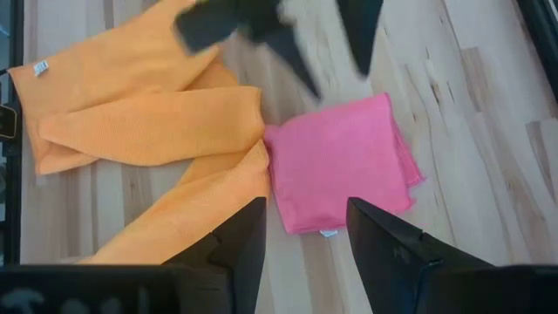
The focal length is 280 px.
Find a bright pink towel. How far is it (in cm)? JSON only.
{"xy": [340, 153], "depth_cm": 36.2}
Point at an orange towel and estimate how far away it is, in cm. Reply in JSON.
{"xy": [131, 103], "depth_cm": 36.9}
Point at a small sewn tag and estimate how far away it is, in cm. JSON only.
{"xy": [41, 66], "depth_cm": 41.0}
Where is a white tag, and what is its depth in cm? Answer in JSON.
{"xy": [328, 234], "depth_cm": 34.9}
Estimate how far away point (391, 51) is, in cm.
39.2
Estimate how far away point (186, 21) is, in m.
0.16
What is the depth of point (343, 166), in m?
0.36
